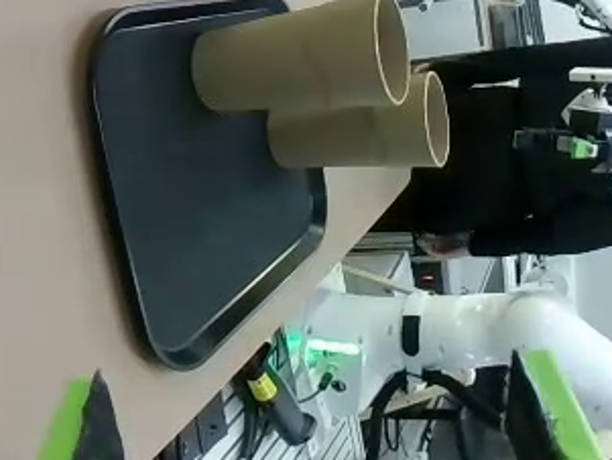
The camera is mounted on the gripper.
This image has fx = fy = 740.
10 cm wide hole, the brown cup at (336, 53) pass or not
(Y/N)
Y.
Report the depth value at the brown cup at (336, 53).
51.9 cm.
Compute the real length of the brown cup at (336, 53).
17.1 cm.
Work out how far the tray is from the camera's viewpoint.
58.6 cm.
